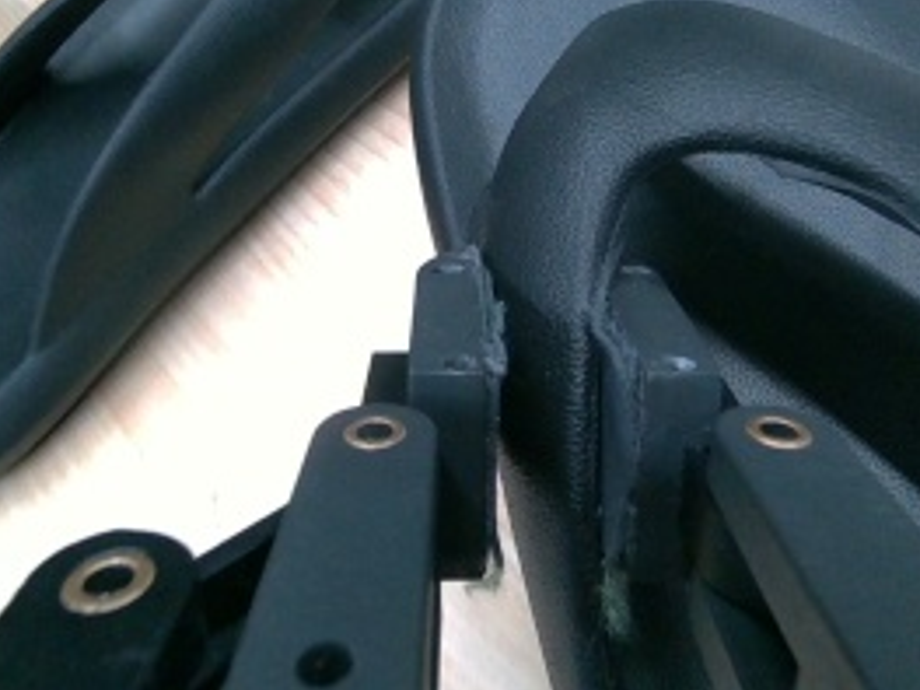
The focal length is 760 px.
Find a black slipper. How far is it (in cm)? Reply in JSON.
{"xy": [155, 99], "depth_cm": 18.4}
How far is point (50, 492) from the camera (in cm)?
21.3
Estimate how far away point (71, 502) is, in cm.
20.9
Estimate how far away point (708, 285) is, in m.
0.118
